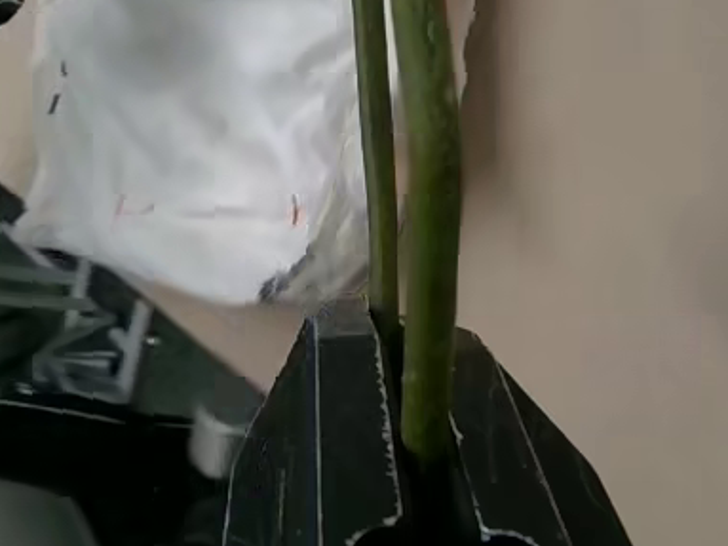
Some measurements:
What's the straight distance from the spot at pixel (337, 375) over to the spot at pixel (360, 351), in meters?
0.004 m
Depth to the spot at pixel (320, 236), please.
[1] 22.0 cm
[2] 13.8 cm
1
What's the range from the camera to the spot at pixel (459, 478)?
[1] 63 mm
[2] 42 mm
1
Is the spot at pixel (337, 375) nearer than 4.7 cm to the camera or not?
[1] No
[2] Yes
1
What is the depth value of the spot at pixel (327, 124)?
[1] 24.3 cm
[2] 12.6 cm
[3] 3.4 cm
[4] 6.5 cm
1
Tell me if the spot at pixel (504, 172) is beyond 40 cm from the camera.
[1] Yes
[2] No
2
